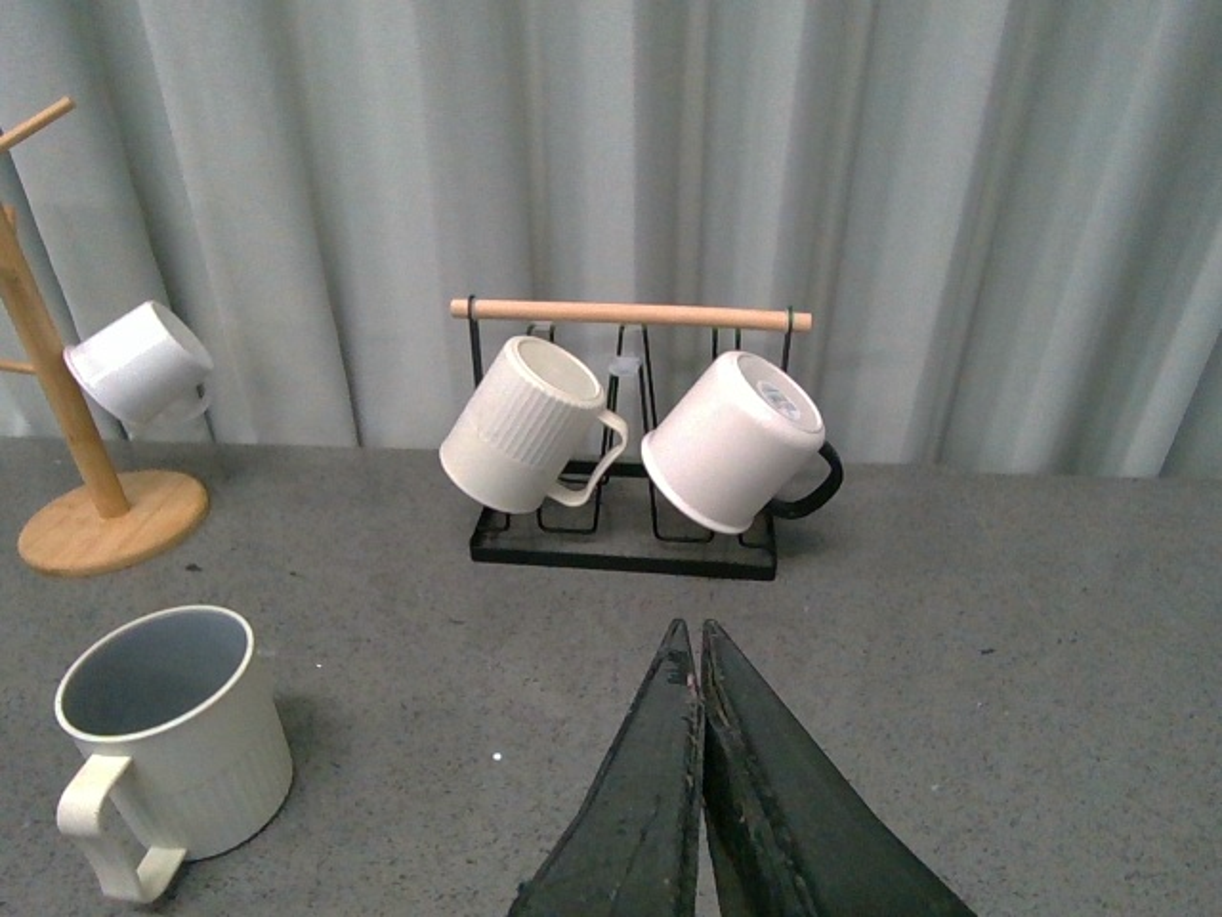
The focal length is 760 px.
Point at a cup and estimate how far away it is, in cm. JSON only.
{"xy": [180, 778], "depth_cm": 33.0}
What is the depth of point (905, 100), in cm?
56.1
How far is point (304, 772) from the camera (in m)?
0.409
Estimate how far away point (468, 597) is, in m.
0.534
